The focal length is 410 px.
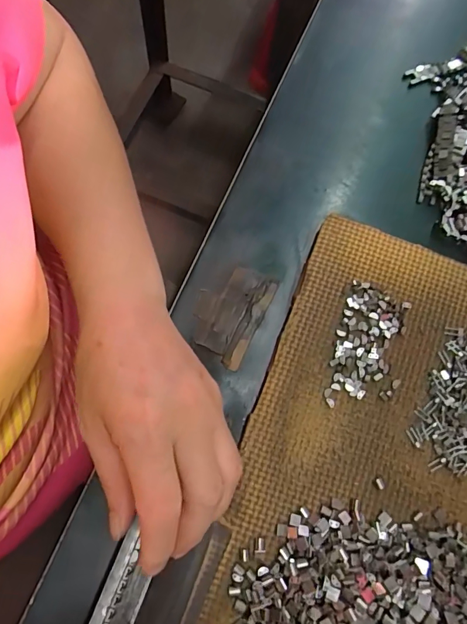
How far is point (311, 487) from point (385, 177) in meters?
0.235

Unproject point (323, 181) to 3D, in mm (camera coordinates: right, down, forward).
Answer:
(71, -102, 324)

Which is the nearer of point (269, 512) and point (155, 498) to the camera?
point (155, 498)

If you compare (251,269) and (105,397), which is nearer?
(105,397)

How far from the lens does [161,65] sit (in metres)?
1.075

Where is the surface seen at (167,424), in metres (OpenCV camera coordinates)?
(-0.032, 0.054, 0.196)

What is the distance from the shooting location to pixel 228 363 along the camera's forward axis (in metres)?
0.272

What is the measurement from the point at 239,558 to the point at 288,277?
7.15 inches

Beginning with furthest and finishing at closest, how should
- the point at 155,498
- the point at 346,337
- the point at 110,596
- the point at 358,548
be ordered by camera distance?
the point at 346,337 → the point at 358,548 → the point at 110,596 → the point at 155,498

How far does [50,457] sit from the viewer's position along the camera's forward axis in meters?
0.317

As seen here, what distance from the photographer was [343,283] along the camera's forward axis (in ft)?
0.936

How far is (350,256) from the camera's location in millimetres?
291

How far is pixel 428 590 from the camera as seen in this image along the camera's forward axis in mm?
225

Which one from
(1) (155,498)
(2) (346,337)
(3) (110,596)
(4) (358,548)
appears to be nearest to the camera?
(1) (155,498)

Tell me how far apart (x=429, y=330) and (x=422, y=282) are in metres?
0.035

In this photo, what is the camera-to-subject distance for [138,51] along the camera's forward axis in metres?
1.105

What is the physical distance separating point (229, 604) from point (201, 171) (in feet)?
3.720

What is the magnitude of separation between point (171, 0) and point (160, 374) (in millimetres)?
1519

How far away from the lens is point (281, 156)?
321 mm

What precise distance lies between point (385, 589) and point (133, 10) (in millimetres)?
1751

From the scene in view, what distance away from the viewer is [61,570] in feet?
0.787

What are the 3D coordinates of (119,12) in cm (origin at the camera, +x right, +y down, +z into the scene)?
(-39.1, -102.9, 142.3)

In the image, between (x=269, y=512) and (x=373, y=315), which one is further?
(x=373, y=315)
